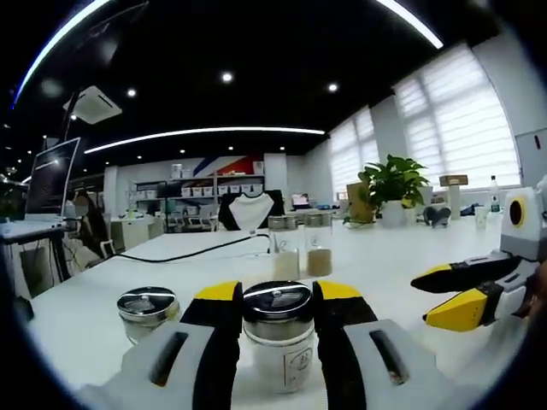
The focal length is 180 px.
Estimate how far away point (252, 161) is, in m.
5.431
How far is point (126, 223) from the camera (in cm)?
230.6
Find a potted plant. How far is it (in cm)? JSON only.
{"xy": [394, 183], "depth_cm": 72.2}
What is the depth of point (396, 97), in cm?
203.2
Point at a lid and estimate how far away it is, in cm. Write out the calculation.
Position in the image: (276, 222)
Edge pixels: (268, 223), (297, 223)
Span in the image = 297 − 268 = 29 px
Physical span ≈ 4.9 cm
Distance from the camera = focal length × physical span / span in the image = 180 × 4.9 / 29 = 30.4 cm
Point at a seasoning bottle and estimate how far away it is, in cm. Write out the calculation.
Position in the image: (318, 222)
Edge pixels: (305, 244), (331, 244)
Span in the image = 331 − 305 = 26 px
Physical span ≈ 5.0 cm
Distance from the camera = focal length × physical span / span in the image = 180 × 5.0 / 26 = 34.6 cm
